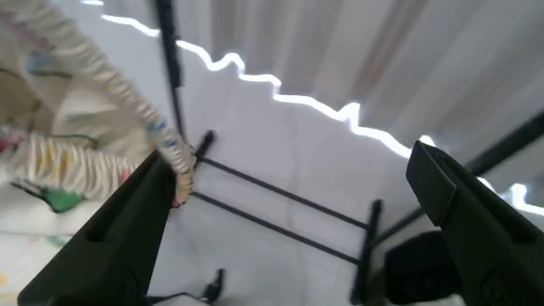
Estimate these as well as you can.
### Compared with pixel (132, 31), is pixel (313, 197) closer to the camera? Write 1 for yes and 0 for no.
1

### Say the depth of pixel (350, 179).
1.22 m.

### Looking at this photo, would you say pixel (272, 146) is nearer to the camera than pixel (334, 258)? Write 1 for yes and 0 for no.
0

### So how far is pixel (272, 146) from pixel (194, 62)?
0.53 m.

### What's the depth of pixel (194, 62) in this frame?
1.37 m.

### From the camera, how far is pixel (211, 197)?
1.09 m.

